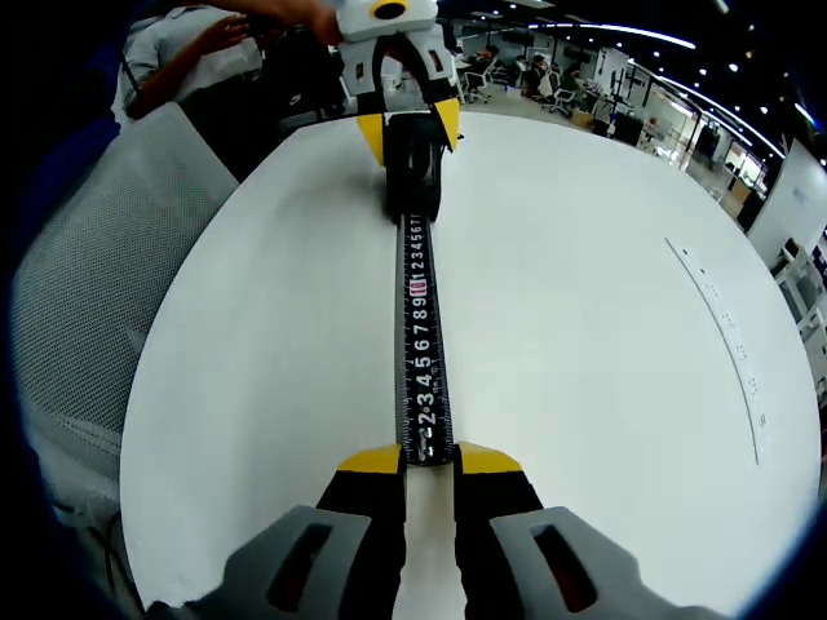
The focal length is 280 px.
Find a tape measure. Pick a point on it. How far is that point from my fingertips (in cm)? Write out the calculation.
Where the fingertips would meet: pixel (432, 442), depth: about 12.5 cm
Tape measure: pixel (423, 388), depth: about 13.0 cm
Forward = object depth - fingertip depth = 13.0 - 12.5 = 0.5 cm
Right of the fingertips: about -0.4 cm
Down from the fingertips: about -2.7 cm
Distance = sqrt(forward^2 + right^2 + down^2) = sqrt(0.5^2 + (-0.4)^2 + (-2.7)^2) = 2.8 cm
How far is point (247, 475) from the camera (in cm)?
11.3
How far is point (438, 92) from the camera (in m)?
0.17
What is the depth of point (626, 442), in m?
0.12
